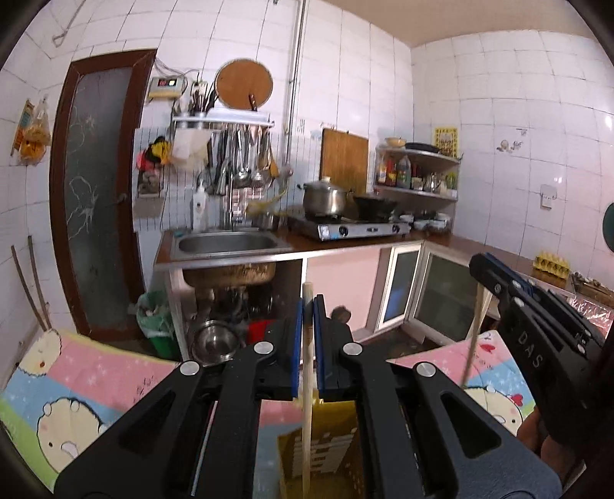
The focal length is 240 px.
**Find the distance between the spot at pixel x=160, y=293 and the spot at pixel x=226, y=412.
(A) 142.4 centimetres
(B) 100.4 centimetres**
A

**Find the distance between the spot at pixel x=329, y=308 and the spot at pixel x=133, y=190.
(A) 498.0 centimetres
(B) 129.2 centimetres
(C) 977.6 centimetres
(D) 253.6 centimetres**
B

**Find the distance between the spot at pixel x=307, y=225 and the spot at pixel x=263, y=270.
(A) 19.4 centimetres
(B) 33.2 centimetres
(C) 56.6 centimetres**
B

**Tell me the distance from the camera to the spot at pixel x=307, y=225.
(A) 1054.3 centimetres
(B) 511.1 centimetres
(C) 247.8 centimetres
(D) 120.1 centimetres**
D

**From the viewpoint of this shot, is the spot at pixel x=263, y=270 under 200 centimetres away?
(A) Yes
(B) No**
A

